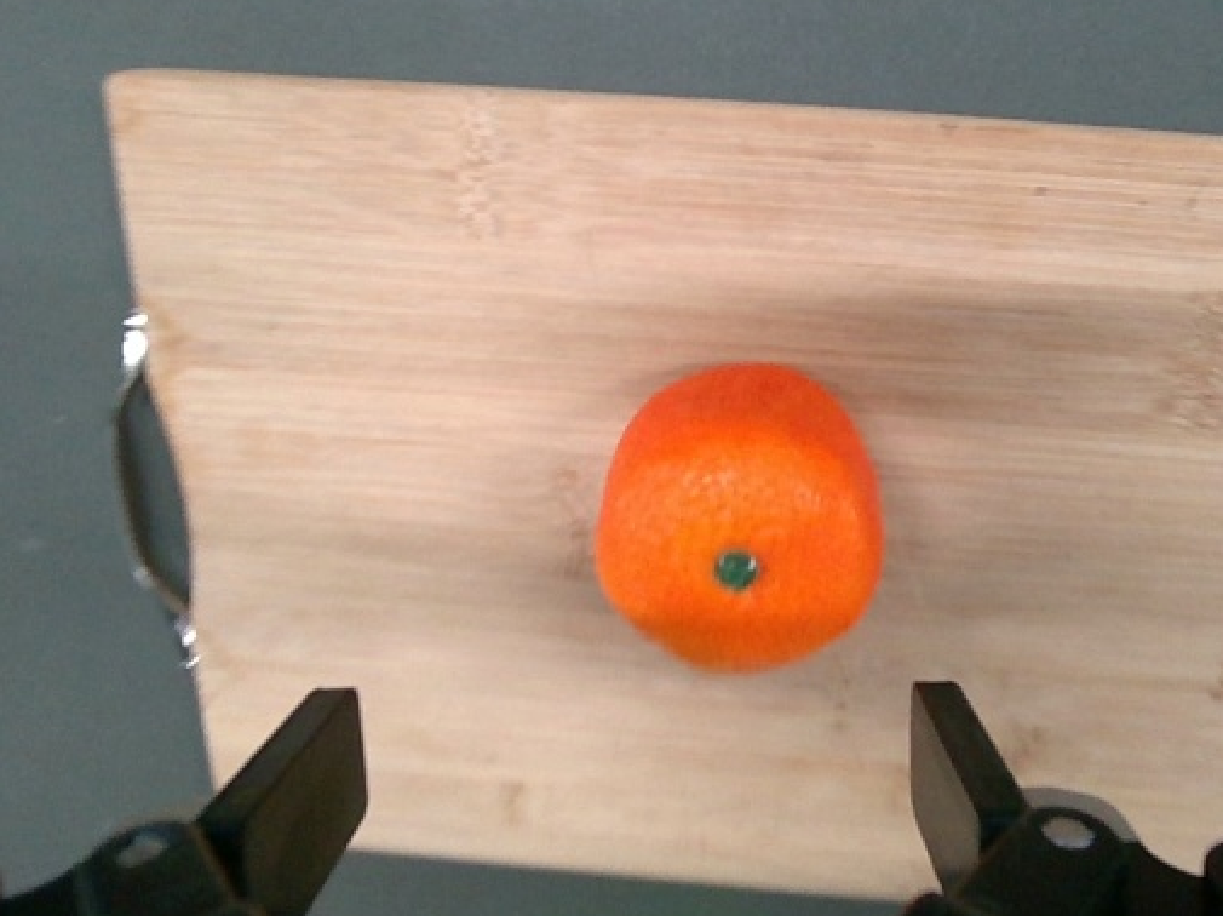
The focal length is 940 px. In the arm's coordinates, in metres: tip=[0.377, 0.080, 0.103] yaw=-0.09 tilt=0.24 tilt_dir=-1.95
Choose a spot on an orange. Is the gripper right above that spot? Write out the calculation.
Orange: at (739, 517)
Where the gripper would land: (665, 614)
Offset right in the image ≈ 0.017 m
Offset up in the image ≈ 0.024 m
Image right, in the arm's axes = (cos(yaw), sin(yaw)) = (cos(-0.09), sin(-0.09)) = (0.996, -0.090)
Image up, in the arm's axes = (-sin(yaw), cos(yaw)) = (0.090, 0.996)
Move = offset right × image right + offset up × image up = 0.017 × (0.996, -0.090) + 0.024 × (0.090, 0.996) = (0.019, 0.022) m
New position = tip + move = (0.377, 0.080) + (0.019, 0.022) = (0.396, 0.102) m
Length of the move = √(0.019² + 0.022²) = 0.029 m
Lined up (within 0.02 m)? 0.029 ≥ 0.02, so no
